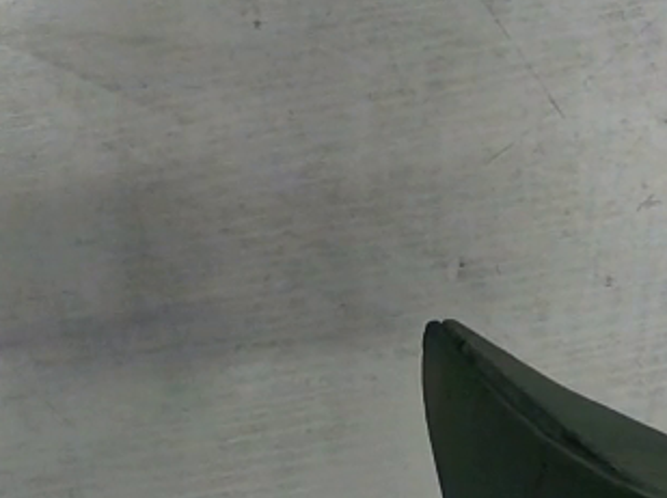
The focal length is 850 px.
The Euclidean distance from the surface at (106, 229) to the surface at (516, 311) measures 9.6cm.
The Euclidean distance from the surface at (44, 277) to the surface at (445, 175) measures 8.9cm.
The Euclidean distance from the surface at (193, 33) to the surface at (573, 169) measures 8.9cm.
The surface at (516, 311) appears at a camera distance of 20.4cm.
